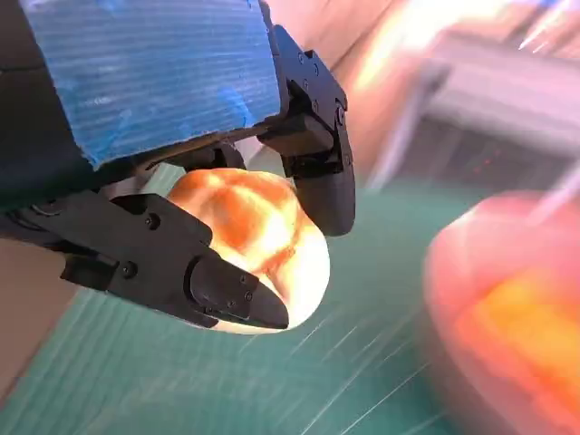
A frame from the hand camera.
What distance is there between point column 155, row 399 and point column 433, row 352, in meters? Number only.
0.211
What distance is there between point column 391, row 197 and point column 423, row 323, in meters? Number only.
0.179
What distance is there between point column 206, row 394 and point column 332, row 312, in meters? Number only.
0.117
Estimate the camera's range to point column 155, row 399. Use meters. Number only.
0.225
camera to point column 314, row 323 distance pls
Use meters. Number only.
0.285
